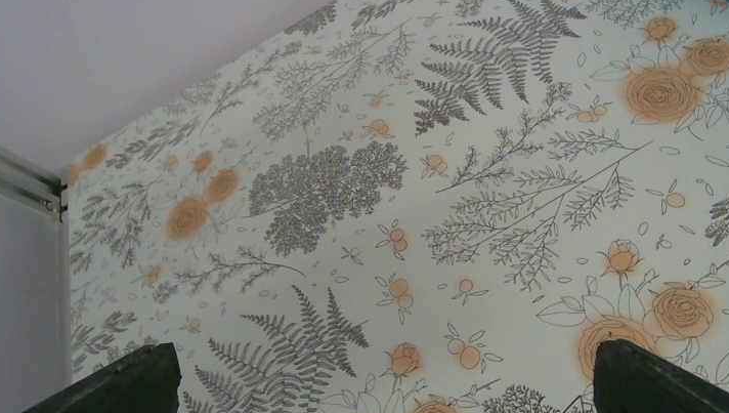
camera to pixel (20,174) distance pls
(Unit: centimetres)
around 45.5 centimetres
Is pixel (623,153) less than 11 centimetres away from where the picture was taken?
nope
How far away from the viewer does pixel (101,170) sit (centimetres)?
around 44.0 centimetres
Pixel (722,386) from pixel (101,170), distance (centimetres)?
around 50.5 centimetres
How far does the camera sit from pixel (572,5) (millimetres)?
around 337 millimetres
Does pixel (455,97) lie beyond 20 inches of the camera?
nope
